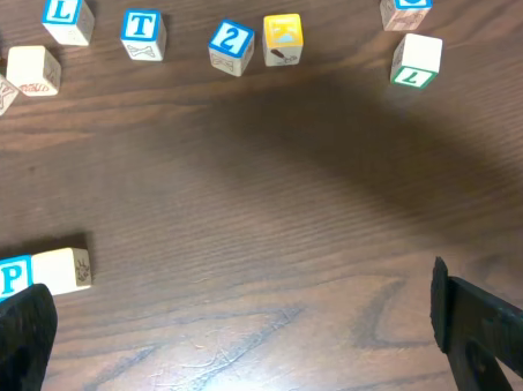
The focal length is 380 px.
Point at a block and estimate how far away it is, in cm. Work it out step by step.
Location: (144, 31)
Edge pixels: (143, 9), (143, 59)
Apparent span = 59 - 9 = 50 px
Actual span ≈ 4.0 cm
Depth = focal length · actual span / apparent span = 380 · 4.0 / 50 = 30.4 cm
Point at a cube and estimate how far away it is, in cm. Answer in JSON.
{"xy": [67, 21], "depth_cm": 31.3}
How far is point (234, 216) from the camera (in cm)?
30.4
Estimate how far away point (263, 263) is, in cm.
29.5
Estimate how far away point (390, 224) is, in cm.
30.0
